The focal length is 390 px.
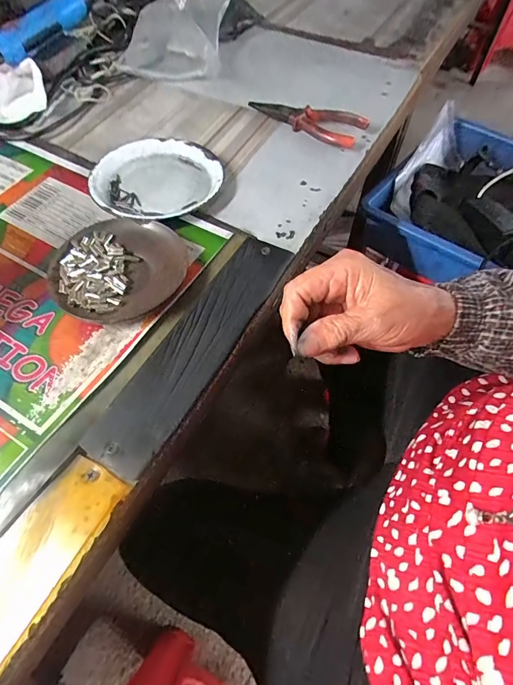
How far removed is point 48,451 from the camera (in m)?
0.261

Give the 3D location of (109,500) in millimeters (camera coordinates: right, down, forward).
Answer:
(-95, 101, 251)

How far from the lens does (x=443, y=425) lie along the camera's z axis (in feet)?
1.153

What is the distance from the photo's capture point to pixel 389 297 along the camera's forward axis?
25.1 cm

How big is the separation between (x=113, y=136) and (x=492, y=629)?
563 mm

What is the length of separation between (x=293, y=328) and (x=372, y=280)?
0.197 ft

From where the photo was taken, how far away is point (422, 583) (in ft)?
0.944

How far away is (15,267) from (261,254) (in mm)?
227

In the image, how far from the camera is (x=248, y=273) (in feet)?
1.117

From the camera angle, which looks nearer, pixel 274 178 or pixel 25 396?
pixel 25 396

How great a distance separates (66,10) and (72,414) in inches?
22.53

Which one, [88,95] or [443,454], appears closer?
[443,454]

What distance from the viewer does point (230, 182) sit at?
42.2 centimetres

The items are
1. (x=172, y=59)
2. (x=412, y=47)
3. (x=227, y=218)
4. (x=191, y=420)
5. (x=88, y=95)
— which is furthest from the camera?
(x=412, y=47)

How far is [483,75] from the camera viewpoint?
1.435 meters

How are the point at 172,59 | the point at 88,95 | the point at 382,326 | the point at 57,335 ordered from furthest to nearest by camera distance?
1. the point at 172,59
2. the point at 88,95
3. the point at 57,335
4. the point at 382,326

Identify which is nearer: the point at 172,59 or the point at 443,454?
the point at 443,454

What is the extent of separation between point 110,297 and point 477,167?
60.9 cm

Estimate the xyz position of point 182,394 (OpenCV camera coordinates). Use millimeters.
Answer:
(-53, 37, 281)

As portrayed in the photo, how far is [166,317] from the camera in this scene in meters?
0.318

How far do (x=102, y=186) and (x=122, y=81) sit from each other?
0.241 metres

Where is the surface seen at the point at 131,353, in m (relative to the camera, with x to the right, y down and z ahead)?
(-0.098, 0.008, 0.304)

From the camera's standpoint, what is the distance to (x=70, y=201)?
40.4 cm
